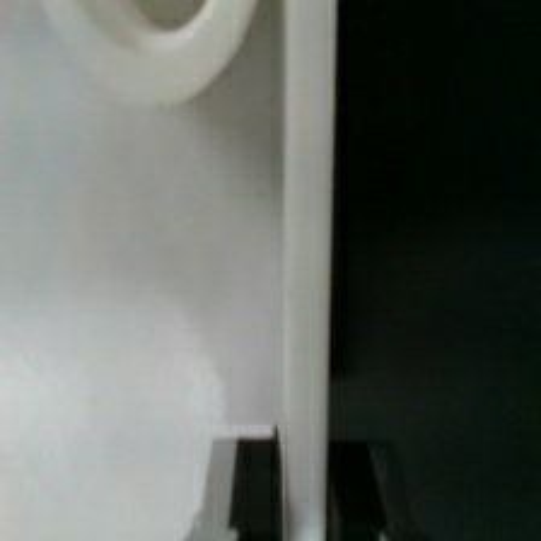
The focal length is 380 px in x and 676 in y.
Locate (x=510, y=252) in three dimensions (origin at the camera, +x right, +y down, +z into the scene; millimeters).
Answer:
(58, -2, 94)

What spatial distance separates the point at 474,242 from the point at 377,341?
27mm

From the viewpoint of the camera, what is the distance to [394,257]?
93 millimetres

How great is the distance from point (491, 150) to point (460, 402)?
0.04 m

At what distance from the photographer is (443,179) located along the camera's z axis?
89 millimetres

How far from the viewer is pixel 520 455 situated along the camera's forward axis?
10.5 centimetres

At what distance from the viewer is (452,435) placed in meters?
0.10

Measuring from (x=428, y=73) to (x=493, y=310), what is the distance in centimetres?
3.9

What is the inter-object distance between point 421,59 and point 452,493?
6.7cm

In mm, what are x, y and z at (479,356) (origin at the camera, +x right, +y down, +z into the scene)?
(53, 13, 99)

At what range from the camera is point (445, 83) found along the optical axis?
0.279 feet

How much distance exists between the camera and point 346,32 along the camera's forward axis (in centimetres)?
8.2

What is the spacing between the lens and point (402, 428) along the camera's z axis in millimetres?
102

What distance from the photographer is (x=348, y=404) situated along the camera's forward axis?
100mm

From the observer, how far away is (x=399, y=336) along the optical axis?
0.10m

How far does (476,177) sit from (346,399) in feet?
0.14

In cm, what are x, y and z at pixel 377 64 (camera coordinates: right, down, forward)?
(2.3, -2.5, 8.4)
